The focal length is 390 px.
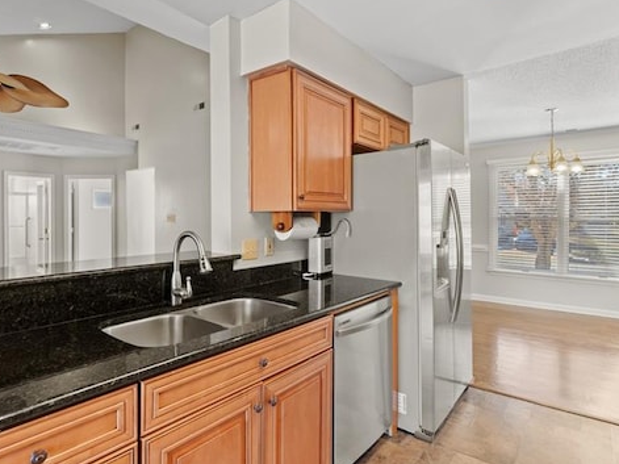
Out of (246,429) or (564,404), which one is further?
(564,404)

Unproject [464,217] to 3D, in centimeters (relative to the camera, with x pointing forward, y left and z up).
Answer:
(284, -112, 11)

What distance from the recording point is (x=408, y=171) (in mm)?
2316

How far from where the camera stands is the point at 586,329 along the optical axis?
4663 mm

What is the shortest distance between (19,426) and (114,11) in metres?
2.23

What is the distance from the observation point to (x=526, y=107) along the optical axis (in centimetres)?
417

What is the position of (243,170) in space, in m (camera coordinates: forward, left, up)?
(2.26, 0.39, 0.37)

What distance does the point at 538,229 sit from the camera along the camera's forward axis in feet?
18.7

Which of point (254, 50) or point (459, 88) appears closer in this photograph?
point (254, 50)

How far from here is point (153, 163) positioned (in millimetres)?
5576

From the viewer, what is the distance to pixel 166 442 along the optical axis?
1.14m

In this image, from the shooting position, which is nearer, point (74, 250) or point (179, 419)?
point (179, 419)

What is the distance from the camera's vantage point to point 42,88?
3.35 m

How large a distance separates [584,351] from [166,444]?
4.20 m

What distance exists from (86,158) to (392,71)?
5.82 metres

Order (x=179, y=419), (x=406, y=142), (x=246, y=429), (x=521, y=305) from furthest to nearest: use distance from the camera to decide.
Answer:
(x=521, y=305)
(x=406, y=142)
(x=246, y=429)
(x=179, y=419)

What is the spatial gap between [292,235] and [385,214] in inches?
23.5

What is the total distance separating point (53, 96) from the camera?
3.40 metres

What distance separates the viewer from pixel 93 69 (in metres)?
6.03

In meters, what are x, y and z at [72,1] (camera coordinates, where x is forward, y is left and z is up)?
(4.34, 2.76, 2.68)

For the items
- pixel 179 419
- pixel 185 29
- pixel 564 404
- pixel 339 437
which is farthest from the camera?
pixel 564 404

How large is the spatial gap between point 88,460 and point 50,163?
7115 millimetres

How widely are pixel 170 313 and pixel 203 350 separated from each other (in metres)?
0.58
